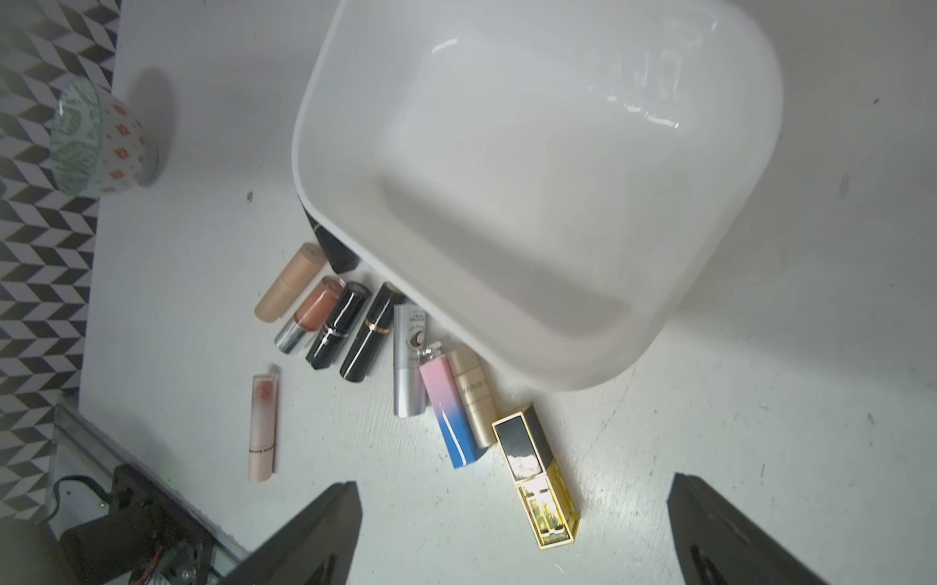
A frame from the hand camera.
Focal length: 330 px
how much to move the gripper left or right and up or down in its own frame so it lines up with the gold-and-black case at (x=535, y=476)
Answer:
Go 0.025 m right and 0.089 m down.
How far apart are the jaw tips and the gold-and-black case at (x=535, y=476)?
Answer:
The gap is 0.118 m.
